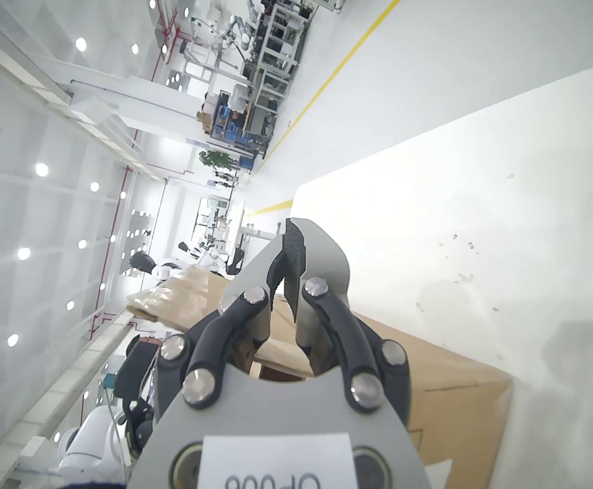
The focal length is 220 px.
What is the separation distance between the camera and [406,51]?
1.263 meters

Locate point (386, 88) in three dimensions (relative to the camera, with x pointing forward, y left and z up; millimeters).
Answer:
(1398, -671, 982)

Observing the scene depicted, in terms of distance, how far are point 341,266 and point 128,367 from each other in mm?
312

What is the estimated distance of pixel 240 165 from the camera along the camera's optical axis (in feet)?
19.163

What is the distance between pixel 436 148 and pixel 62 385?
7880 mm

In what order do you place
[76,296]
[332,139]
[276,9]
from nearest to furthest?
1. [332,139]
2. [276,9]
3. [76,296]

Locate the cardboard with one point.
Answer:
(440, 384)

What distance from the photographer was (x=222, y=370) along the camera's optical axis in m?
0.061

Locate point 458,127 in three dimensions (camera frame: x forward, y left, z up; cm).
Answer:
(24.8, -20.8, 13.1)

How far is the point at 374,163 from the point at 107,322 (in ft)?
27.105

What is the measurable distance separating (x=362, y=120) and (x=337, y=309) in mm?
1862

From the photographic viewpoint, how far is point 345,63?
81.29 inches

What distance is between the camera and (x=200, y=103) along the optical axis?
15.858ft

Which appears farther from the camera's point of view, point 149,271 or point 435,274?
point 149,271

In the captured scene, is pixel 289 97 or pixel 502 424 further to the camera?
pixel 289 97

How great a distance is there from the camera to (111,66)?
4.513 m

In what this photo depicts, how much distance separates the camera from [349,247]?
0.423 meters

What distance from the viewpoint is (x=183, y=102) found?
4786 millimetres
